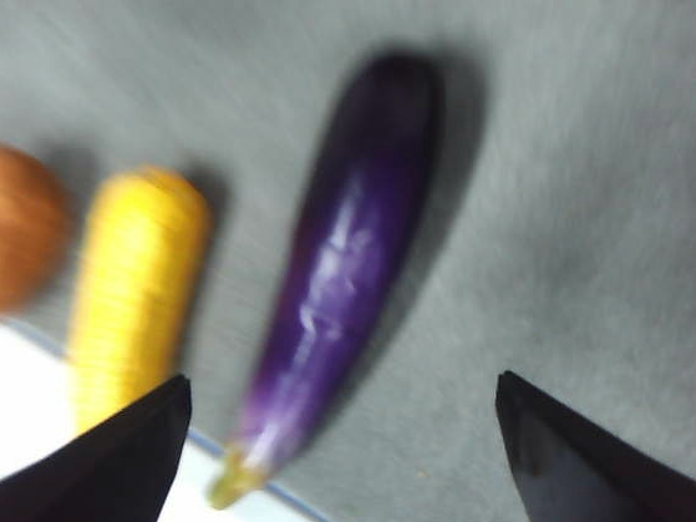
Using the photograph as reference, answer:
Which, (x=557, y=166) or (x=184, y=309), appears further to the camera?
(x=184, y=309)

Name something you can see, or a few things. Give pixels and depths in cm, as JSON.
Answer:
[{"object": "corn", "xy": [136, 288], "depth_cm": 23.9}, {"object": "eggplant", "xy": [346, 272], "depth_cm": 20.8}]

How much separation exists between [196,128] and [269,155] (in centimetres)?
4.2

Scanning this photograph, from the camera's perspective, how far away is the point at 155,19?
284mm

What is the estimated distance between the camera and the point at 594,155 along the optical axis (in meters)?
0.217

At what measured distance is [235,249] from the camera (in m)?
0.264

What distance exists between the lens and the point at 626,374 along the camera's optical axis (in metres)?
0.212

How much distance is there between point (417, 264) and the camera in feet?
0.777

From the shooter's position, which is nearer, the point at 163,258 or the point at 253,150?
the point at 163,258

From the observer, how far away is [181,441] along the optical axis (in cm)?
11.6

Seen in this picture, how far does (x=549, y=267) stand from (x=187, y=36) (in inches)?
7.97

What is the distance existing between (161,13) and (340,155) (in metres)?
0.144

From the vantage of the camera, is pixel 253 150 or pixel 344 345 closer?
pixel 344 345

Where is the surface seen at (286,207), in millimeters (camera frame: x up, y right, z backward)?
(25, -28, -256)

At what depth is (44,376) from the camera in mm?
296

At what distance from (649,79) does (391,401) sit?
0.530ft

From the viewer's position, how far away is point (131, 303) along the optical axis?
0.239 meters

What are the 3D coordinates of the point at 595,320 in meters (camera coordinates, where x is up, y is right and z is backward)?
(-0.023, 0.094, -0.215)
